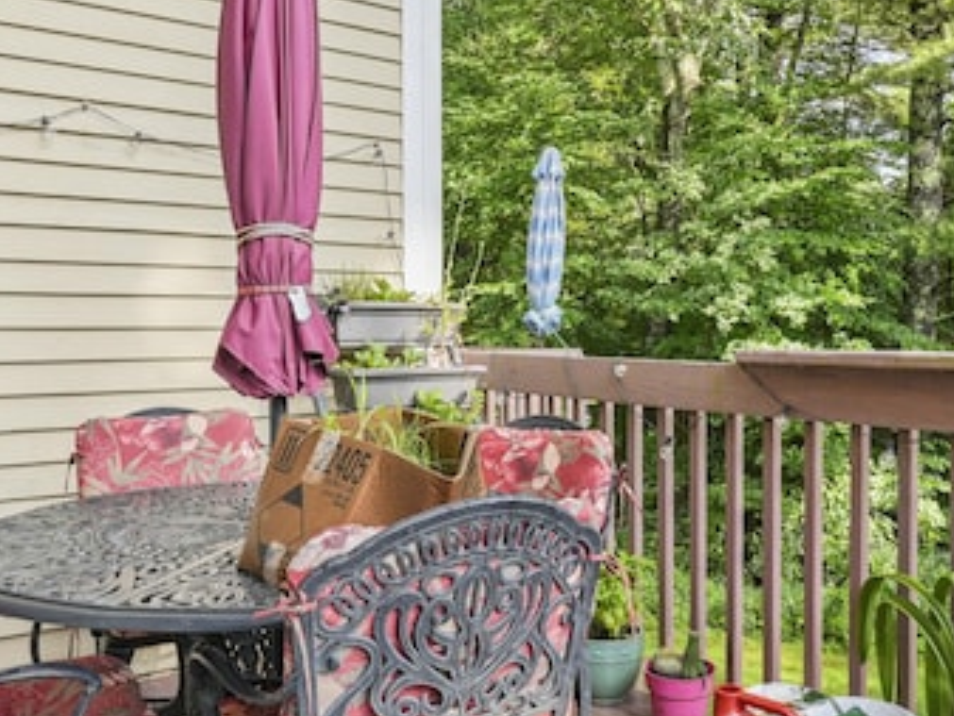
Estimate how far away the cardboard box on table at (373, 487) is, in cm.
171.5
